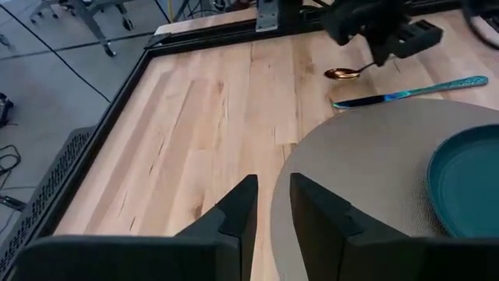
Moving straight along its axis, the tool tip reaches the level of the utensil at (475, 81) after 0.298 meters.
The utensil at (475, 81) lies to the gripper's right.
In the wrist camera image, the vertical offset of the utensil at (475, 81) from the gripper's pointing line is 0.013 meters up.
